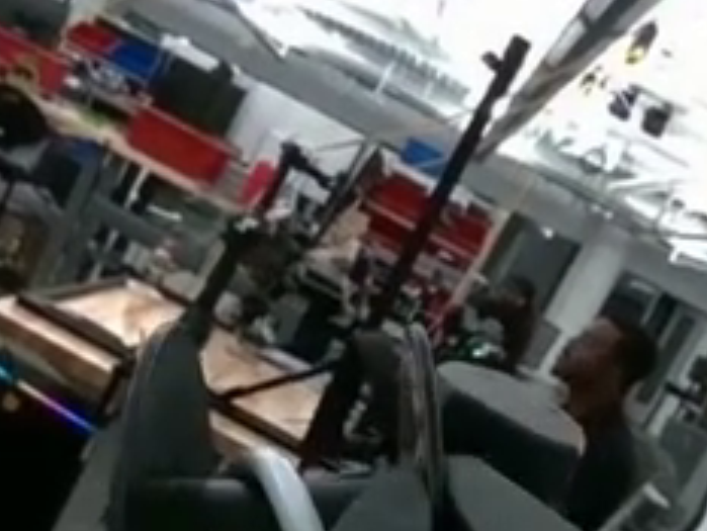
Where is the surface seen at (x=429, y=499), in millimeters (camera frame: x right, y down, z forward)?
(7, 22, 91)

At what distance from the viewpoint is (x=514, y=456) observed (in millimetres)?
336

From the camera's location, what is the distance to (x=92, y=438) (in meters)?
2.431

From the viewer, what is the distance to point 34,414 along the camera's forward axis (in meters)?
2.521

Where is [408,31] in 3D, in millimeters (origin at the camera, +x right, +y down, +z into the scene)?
(300, -1283, 5538)

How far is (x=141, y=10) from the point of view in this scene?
18.514 ft

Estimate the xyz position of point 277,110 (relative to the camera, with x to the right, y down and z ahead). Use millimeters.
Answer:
(-429, -859, 5592)

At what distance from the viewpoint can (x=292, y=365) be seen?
9.591 ft

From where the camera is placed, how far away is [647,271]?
18.019 ft

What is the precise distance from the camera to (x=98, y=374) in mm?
2218

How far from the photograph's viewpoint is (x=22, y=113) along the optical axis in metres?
5.129

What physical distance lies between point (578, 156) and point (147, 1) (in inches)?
101.51

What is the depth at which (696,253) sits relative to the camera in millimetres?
5465
